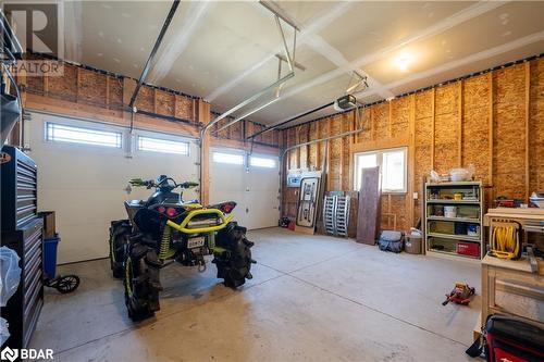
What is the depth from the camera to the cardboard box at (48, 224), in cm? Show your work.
Opposite edges: (45, 210), (51, 237)
Physical size parallel to the image plane ≈ 36.2 cm
Size in pixels = √((51 - 45)² + (237 - 210)²) = 28 px
Focal length ≈ 230 px
Distance from the camera = focal length × physical size / size in pixels = 230 × 36.2 / 28 = 297.4 cm
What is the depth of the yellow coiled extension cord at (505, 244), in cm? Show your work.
Opposite edges: (507, 225), (507, 259)
Physical size parallel to the image plane ≈ 29.2 cm
Size in pixels = 259 - 225 = 34 px
Distance from the camera = focal length × physical size / size in pixels = 230 × 29.2 / 34 = 197.5 cm
